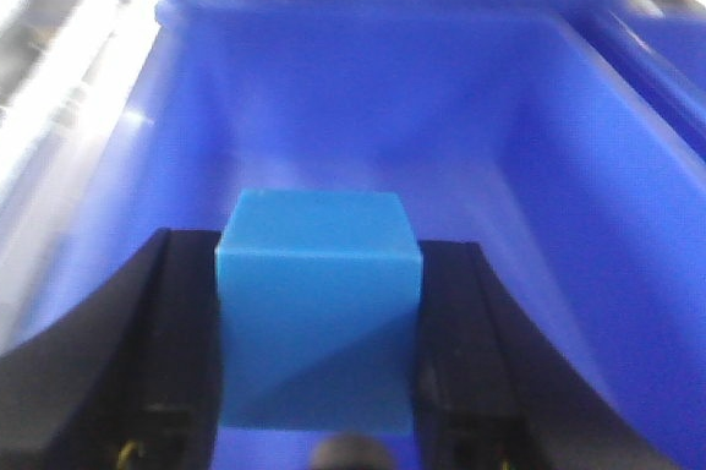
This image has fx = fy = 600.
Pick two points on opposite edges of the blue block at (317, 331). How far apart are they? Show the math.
Real span ≈ 4.4 cm
Edge pixels: (315, 428), (320, 192)
Apparent span = √((320 − 315)² + (428 − 192)²) = 236 px
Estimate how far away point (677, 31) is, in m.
0.582
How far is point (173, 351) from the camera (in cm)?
8.6
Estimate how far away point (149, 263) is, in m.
0.102
